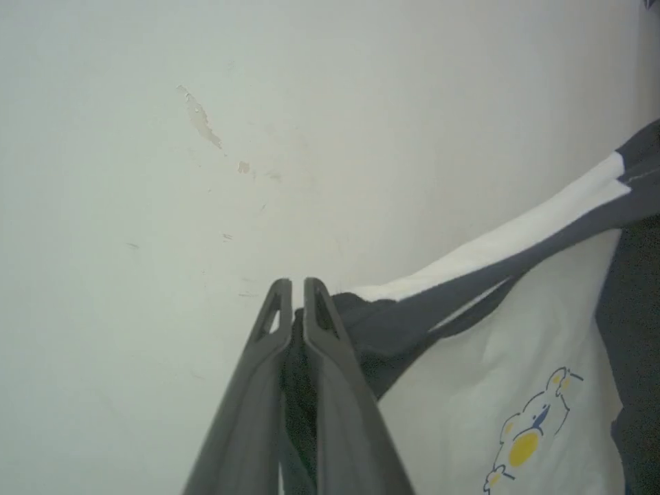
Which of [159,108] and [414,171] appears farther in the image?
[414,171]

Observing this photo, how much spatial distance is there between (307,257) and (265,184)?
123mm

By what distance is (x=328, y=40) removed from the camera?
381mm

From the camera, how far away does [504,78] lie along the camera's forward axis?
462 millimetres

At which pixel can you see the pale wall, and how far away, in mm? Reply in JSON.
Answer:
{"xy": [78, 206], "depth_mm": 390}

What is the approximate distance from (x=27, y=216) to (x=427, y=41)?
534 mm

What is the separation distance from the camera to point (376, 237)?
1.548 feet

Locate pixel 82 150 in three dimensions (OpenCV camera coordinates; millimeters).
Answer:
(-294, -116, 377)

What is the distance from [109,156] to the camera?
0.39 metres

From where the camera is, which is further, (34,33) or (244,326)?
(244,326)

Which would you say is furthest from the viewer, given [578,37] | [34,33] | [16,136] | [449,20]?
[578,37]

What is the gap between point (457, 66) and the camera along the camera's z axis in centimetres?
43.9

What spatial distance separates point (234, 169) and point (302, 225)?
0.389 feet

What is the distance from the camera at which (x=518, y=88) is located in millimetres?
468

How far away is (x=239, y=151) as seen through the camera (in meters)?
0.41

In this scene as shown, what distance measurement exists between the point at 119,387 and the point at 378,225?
1.392ft

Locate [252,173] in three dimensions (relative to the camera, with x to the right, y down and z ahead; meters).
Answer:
(-0.101, -0.096, 0.431)

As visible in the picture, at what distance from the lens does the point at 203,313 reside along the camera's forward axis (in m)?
0.47
